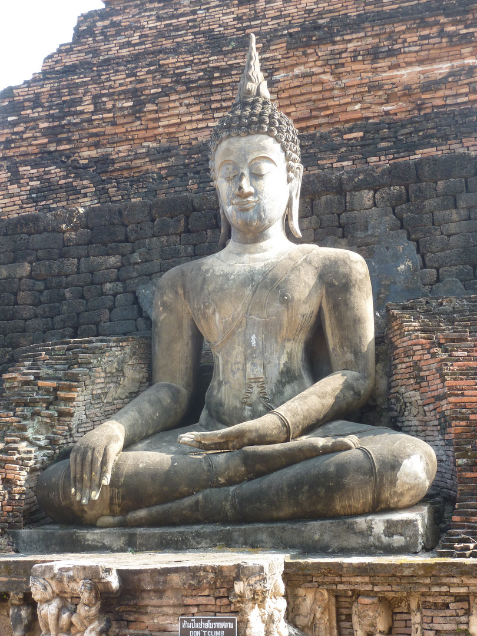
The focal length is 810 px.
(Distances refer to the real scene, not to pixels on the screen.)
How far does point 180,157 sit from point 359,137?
7.70 feet

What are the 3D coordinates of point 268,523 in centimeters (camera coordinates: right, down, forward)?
(20, 133, 529)

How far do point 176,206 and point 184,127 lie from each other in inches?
114

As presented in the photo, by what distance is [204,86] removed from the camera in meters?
11.2

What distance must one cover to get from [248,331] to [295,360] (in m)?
0.42

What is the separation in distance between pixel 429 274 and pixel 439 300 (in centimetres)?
131

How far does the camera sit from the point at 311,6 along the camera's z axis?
1136cm

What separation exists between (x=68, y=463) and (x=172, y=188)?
5.41 m

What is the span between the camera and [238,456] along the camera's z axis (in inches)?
216

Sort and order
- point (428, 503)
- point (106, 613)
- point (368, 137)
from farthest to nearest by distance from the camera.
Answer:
point (368, 137) → point (428, 503) → point (106, 613)

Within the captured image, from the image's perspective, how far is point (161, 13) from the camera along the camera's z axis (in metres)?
12.0

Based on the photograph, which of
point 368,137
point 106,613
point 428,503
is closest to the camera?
point 106,613

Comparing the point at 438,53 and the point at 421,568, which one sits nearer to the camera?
the point at 421,568

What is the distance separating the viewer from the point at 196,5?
11945 millimetres

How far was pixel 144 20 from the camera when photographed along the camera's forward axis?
1205cm

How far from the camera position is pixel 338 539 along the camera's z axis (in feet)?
16.5

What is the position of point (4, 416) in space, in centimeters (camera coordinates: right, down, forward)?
(-185, 78, 643)

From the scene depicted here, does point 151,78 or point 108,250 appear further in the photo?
point 151,78

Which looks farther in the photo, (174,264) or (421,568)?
(174,264)

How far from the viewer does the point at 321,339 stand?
21.4 ft

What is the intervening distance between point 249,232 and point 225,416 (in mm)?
1535

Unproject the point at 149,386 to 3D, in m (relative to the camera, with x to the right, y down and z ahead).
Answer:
(-0.79, 0.61, 7.20)

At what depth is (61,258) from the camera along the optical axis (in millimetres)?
8766
